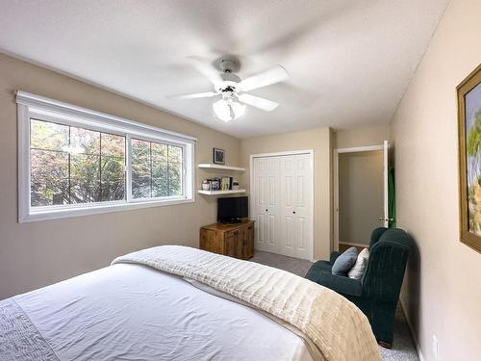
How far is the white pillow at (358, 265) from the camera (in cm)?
193.5
